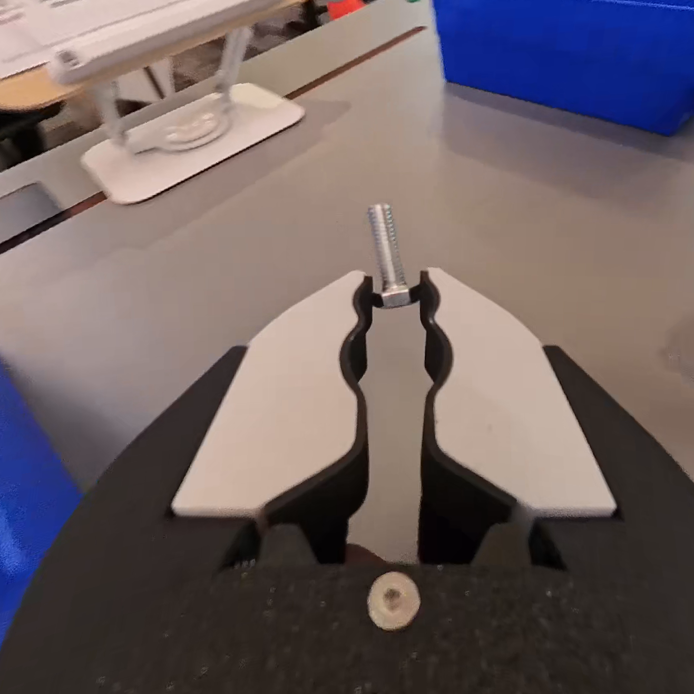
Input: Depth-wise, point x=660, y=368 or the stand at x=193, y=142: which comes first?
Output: point x=660, y=368
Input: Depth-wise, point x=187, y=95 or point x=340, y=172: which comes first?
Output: point x=340, y=172
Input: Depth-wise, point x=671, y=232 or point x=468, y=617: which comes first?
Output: point x=468, y=617
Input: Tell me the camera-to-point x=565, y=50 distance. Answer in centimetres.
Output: about 34 centimetres
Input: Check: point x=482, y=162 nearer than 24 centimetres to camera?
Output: no
